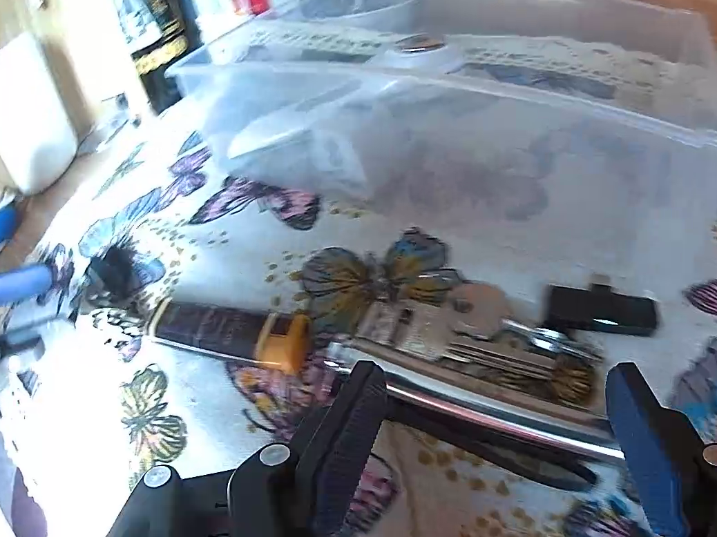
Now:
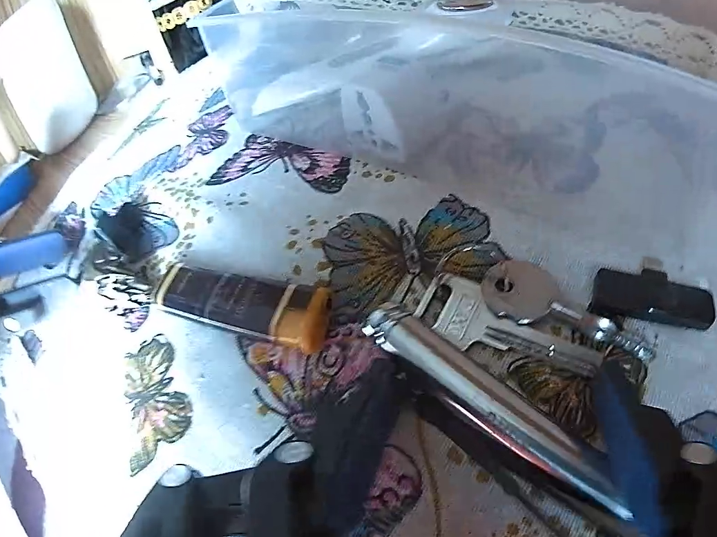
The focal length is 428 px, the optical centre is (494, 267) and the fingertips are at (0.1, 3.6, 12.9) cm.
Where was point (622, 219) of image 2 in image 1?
[571, 240]
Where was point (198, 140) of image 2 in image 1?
[179, 181]
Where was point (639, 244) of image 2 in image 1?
[587, 262]
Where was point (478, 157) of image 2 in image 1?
[438, 191]
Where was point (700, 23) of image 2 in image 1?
[646, 48]
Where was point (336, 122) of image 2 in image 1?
[307, 163]
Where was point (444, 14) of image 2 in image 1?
[402, 56]
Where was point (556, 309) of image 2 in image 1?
[510, 325]
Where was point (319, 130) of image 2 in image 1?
[291, 171]
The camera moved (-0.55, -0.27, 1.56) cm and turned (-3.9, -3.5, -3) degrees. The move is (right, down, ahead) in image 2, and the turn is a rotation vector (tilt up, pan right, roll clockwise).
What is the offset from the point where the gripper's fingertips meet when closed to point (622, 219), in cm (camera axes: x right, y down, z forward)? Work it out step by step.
Match in image 1: (571, 240)
Lens distortion: too large to triangulate
Depth ≈ 14.3 cm
Right of the camera ≈ 4.4 cm
Down from the camera ≈ -1.7 cm
From the fingertips = (right, down, depth) − fingertips = (4.4, -1.7, 14.3) − (0.1, 3.6, 12.9) = (4.3, -5.3, 1.4) cm
Would the fingertips close on that exact spot? no
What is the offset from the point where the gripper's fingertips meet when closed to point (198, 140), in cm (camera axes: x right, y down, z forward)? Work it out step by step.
Match in image 1: (179, 181)
Lens distortion: too large to triangulate
Depth ≈ 19.7 cm
Right of the camera ≈ -17.3 cm
Down from the camera ≈ -7.4 cm
From the fingertips = (right, down, depth) − fingertips = (-17.3, -7.4, 19.7) − (0.1, 3.6, 12.9) = (-17.4, -11.0, 6.8) cm
Would the fingertips close on that exact spot? no
